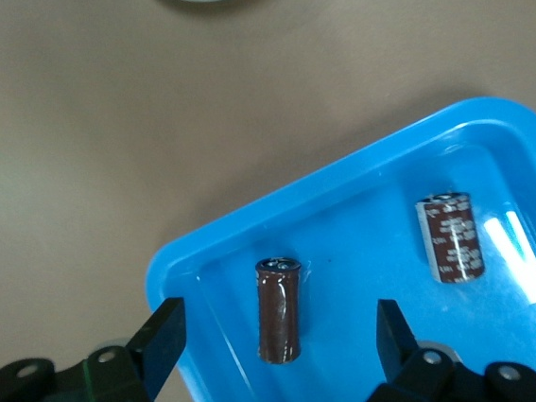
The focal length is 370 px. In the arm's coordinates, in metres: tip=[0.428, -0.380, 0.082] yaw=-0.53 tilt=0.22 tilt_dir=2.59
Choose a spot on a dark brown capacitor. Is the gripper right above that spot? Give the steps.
Dark brown capacitor: at (276, 273)
Spot straight below the gripper: (315, 267)
Offset right in the image: about -0.020 m
Offset up in the image: about 0.004 m
Image right, in the arm's axes = (cos(yaw), sin(yaw)) = (cos(-0.53), sin(-0.53)) = (0.863, -0.506)
Image up, in the arm's axes = (-sin(yaw), cos(yaw)) = (0.506, 0.863)
Move = offset right * image right + offset up * image up = -0.020 * (0.863, -0.506) + 0.004 * (0.506, 0.863) = (-0.015, 0.014) m
New position = tip + move = (0.428, -0.380) + (-0.015, 0.014) = (0.413, -0.366) m
Length of the move = sqrt((-0.015)^2 + 0.014^2) = 0.021 m
Lined up (within 0.02 m)? 0.021 >= 0.02, so no
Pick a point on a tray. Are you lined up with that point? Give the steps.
Tray: at (345, 219)
Spot straight below the gripper: (315, 267)
Offset right in the image: about 0.020 m
Offset up in the image: about 0.033 m
Image right, in the arm's axes = (cos(yaw), sin(yaw)) = (cos(-0.53), sin(-0.53)) = (0.863, -0.506)
Image up, in the arm's axes = (-sin(yaw), cos(yaw)) = (0.506, 0.863)
Move = offset right * image right + offset up * image up = 0.020 * (0.863, -0.506) + 0.033 * (0.506, 0.863) = (0.034, 0.018) m
New position = tip + move = (0.428, -0.380) + (0.034, 0.018) = (0.462, -0.362) m
Length of the move = sqrt(0.034^2 + 0.018^2) = 0.038 m
Lined up (within 0.02 m)? 0.038 >= 0.02, so no
